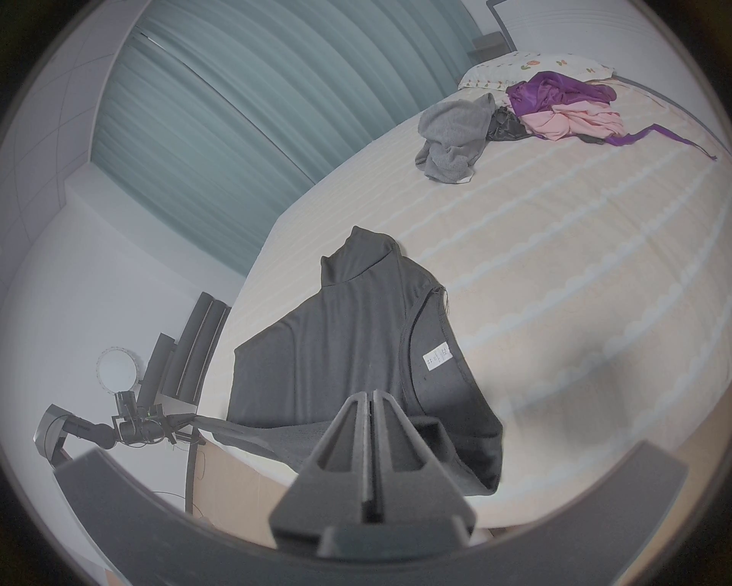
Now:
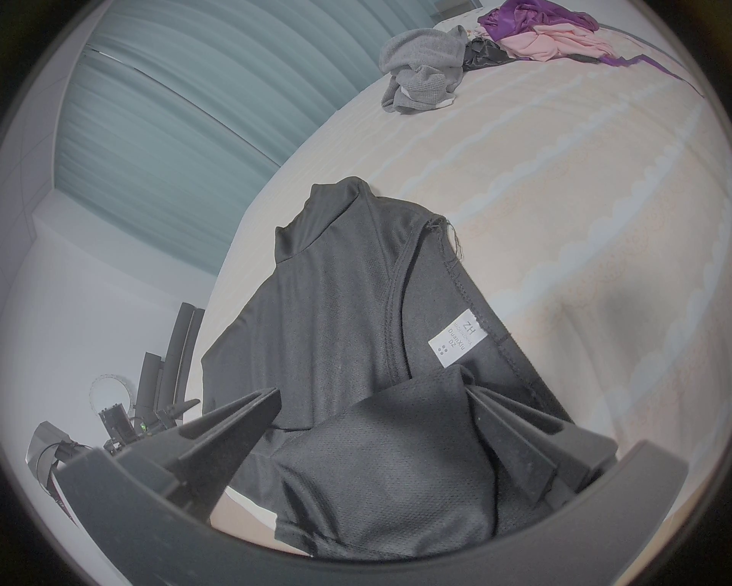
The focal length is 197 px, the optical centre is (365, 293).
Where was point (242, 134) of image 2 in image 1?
[283, 146]
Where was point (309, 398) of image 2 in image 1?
[346, 383]
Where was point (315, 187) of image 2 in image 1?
[355, 228]
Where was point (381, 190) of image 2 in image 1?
[407, 251]
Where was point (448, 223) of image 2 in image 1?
[445, 290]
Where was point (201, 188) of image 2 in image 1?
[237, 189]
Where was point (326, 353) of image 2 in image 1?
[361, 356]
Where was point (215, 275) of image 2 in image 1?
[241, 273]
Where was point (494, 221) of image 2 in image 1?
[470, 293]
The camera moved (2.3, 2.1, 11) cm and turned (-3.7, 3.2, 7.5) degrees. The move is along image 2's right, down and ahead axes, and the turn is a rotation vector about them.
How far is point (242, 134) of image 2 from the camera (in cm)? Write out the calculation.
In image 1: (283, 146)
Lens distortion: too large to triangulate
Depth by eye: about 103.6 cm
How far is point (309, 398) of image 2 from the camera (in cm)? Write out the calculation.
In image 1: (346, 383)
Lens distortion: too large to triangulate
Depth by eye: about 15.7 cm
